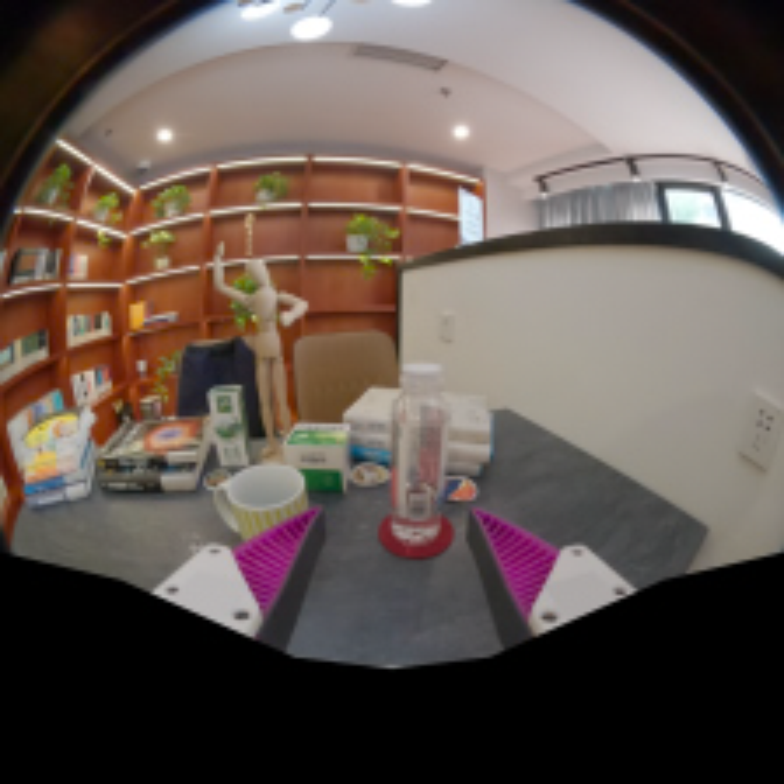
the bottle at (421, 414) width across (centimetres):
4.9
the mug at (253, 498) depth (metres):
0.276
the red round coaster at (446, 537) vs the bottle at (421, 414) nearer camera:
bottle
